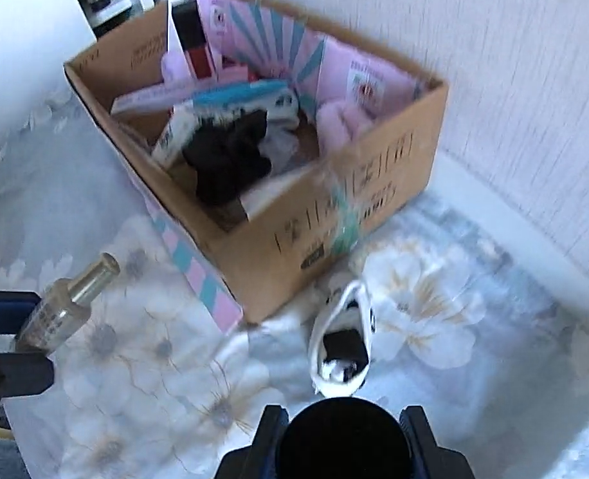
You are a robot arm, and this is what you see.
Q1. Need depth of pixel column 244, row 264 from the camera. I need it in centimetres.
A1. It's about 19.8cm away.

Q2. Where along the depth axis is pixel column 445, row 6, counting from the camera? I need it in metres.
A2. 0.193m from the camera.

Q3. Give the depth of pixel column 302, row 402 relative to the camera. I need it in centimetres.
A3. Maybe 22.3cm.

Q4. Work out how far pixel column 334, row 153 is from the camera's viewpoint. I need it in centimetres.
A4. Its depth is about 18.9cm.

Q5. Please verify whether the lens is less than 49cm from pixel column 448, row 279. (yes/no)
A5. Yes.

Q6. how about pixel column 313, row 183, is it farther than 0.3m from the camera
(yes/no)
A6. No.

